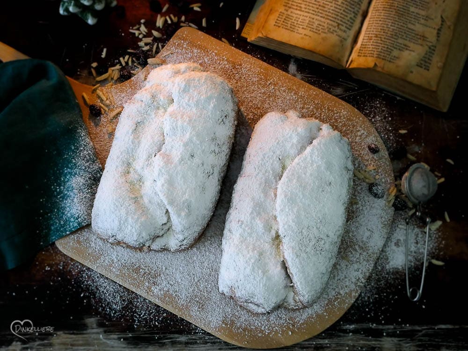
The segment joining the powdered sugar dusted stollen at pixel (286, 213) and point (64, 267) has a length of 11.9 inches.
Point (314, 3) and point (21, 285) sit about 20.5 inches from each other.
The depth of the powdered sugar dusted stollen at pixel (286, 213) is 24.3 inches.
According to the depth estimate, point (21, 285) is 28.1 inches from the camera.
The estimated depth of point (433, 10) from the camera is 26.8 inches.
